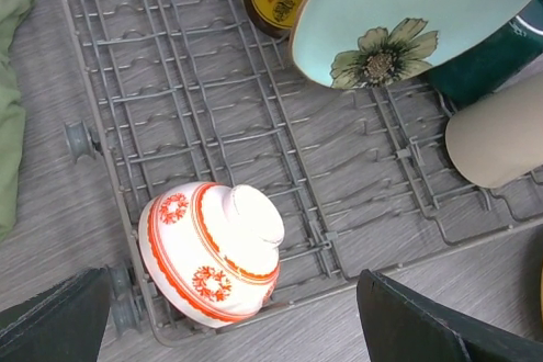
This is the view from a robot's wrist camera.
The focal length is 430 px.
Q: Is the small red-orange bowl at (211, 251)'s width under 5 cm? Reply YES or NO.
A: NO
